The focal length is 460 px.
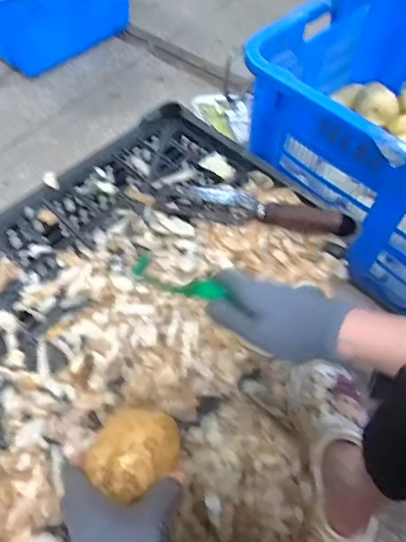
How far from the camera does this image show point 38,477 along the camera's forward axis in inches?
18.08

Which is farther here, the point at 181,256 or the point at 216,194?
the point at 216,194

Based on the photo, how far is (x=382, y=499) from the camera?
0.608 meters

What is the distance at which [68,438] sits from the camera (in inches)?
18.89

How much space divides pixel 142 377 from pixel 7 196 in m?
0.627

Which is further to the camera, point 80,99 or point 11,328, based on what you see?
point 80,99

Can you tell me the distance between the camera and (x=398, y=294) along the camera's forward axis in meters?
0.826

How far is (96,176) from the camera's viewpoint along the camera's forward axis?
26.30 inches

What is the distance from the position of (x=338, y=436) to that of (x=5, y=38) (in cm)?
118.3

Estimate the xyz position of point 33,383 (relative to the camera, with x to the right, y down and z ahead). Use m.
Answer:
(-0.186, 0.121, 0.506)

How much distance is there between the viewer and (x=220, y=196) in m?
0.668

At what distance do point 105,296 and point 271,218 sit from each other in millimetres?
239

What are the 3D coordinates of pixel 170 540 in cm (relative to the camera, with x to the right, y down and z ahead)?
(-4.5, 34.4, 64.3)

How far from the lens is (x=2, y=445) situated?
479mm

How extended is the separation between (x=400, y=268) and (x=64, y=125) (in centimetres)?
80.0

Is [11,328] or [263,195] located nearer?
[11,328]

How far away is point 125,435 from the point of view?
42.6 centimetres

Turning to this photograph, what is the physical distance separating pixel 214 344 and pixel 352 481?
0.258 metres

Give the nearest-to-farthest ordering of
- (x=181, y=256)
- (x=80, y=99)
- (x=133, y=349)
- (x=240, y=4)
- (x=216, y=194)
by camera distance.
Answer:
(x=133, y=349) → (x=181, y=256) → (x=216, y=194) → (x=80, y=99) → (x=240, y=4)

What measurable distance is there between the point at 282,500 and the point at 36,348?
0.397 m

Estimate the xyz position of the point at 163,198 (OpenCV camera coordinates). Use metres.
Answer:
(-0.056, -0.103, 0.644)

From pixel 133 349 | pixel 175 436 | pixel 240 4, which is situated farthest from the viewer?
pixel 240 4

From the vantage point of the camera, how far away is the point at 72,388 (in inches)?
19.80
